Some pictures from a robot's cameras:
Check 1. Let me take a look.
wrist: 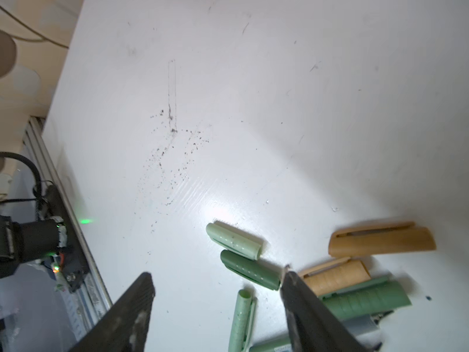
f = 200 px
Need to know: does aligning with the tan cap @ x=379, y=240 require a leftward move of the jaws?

No.

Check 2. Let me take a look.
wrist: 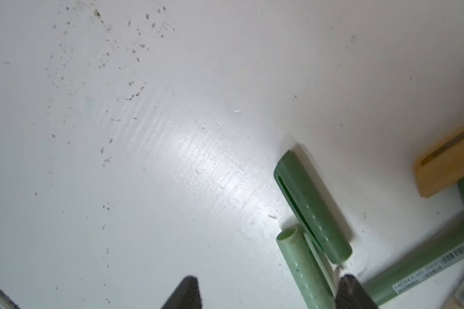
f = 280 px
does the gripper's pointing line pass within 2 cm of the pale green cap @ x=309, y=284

No.

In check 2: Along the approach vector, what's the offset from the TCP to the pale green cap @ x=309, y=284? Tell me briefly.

3.8 cm from the fingertips.

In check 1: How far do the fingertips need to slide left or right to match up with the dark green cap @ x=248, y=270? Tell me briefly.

3.0 cm to the right or so.

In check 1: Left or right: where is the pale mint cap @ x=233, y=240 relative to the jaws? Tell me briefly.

Right for the pale mint cap @ x=233, y=240.

